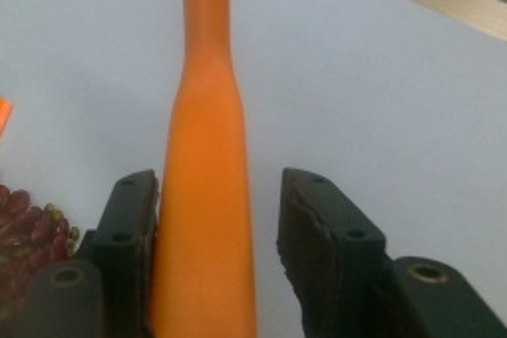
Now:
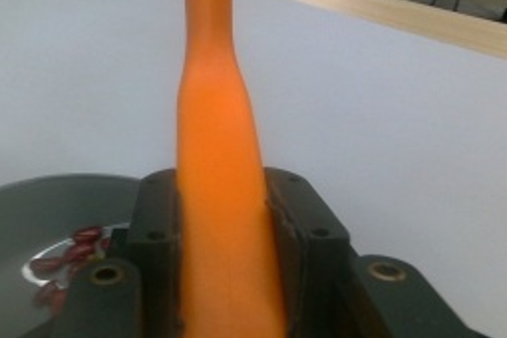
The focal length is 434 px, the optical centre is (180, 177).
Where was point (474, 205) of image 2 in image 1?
[296, 109]
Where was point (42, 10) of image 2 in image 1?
out of view
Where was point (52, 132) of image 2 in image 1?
out of view
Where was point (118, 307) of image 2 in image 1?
on the gripper
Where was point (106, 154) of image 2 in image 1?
out of view
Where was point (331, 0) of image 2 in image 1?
out of view
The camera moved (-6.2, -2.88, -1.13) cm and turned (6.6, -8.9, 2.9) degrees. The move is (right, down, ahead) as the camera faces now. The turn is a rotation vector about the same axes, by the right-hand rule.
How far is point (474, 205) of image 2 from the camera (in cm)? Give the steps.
Same point in image 1: (296, 109)
Lens distortion: small
Without the rotation = (296, 109) rotated by (-6.6, 8.9, -2.9) degrees = (367, 150)
Disparity in x = 367 - 474 = -107 px
Pixels from centre = 367 - 180 = 187 px
Depth = (focal length * move right - pixels from centre * move ahead) / disparity = (434 * (-6.2) - 187 * (-1.13)) / (-107) = (-2690.8 - (-211.31)) / (-107) = -2479.49 / (-107) = 23.2 cm
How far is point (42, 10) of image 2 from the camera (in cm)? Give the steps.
Same point in image 1: out of view, so can't triangulate
Estimated depth ~ 41.6 cm
